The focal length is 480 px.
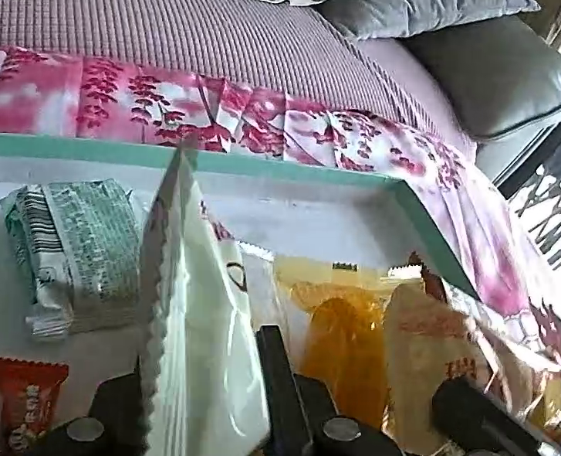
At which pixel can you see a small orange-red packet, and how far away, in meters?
(29, 403), 0.138 meters

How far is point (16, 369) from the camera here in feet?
0.47

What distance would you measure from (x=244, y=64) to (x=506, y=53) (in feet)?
1.64

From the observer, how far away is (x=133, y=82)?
31.7 cm

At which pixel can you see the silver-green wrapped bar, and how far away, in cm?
[79, 253], 17.4 cm

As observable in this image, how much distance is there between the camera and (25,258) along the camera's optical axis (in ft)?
0.57

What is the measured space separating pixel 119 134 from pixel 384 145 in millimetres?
268

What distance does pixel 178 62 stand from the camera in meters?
0.37

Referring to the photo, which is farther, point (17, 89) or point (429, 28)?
point (429, 28)

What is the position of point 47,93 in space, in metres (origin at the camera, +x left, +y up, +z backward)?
(0.141, 0.083, -0.258)

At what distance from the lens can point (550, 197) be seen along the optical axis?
4.649 feet

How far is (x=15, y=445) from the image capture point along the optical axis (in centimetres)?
12.8

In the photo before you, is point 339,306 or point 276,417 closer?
point 276,417

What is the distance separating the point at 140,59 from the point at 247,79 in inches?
3.90

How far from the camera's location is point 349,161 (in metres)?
0.40

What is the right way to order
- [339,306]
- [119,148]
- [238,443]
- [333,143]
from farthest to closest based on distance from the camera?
[333,143]
[119,148]
[339,306]
[238,443]

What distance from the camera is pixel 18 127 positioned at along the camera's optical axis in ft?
0.76

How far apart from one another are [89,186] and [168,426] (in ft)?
0.50

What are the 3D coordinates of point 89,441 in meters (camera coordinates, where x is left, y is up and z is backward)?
(0.032, -0.038, -0.072)
